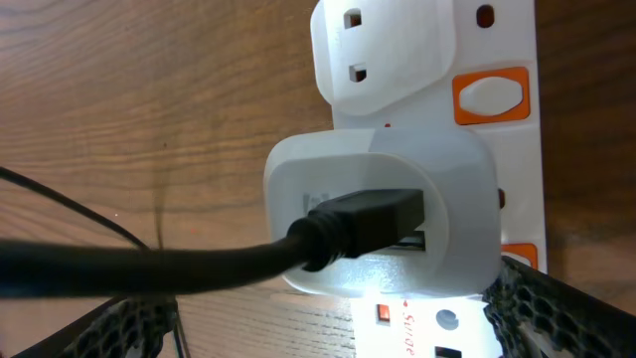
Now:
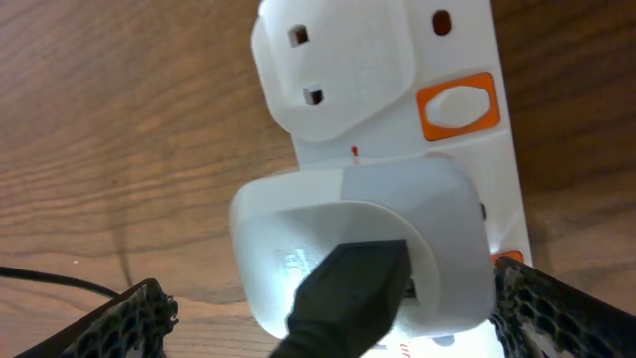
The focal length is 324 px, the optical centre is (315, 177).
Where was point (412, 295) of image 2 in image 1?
[421, 248]
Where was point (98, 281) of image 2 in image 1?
[133, 233]
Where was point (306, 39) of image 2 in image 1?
[359, 22]
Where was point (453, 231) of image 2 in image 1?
[467, 190]
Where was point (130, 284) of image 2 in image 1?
[160, 241]
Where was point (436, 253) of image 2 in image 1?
[449, 207]
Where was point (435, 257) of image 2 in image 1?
[447, 211]
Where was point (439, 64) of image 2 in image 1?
[477, 54]
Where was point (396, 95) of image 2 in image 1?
[433, 79]
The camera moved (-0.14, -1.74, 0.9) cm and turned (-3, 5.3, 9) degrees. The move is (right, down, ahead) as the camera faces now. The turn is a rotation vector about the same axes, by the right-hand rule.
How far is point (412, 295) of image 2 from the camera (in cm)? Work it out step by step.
In image 1: (421, 248)
Lens distortion: small
Without the rotation = (421, 248) rotated by (3, -5.3, -9) degrees = (396, 214)
Shift in y = 214 − 295 = -81 px
Pixels from centre = 214 − 177 = 37 px
Depth = (focal length × move down − pixels from centre × move ahead) / shift = (324 × (-1.74) − 37 × 0.9) / (-81) = (-563.76 − 33.3) / (-81) = -597.06 / (-81) = 7.4 cm
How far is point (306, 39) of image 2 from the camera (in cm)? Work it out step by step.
In image 1: (359, 22)
Lens distortion: small
Without the rotation = (359, 22) rotated by (3, -5.3, -9) degrees = (303, -1)
Shift in y = -1 − 39 = -40 px
Pixels from centre = -1 − 177 = -178 px
Depth = (focal length × move down − pixels from centre × move ahead) / shift = (324 × (-1.74) − (-178) × 0.9) / (-40) = (-563.76 − (-160.2)) / (-40) = -403.56 / (-40) = 10.1 cm
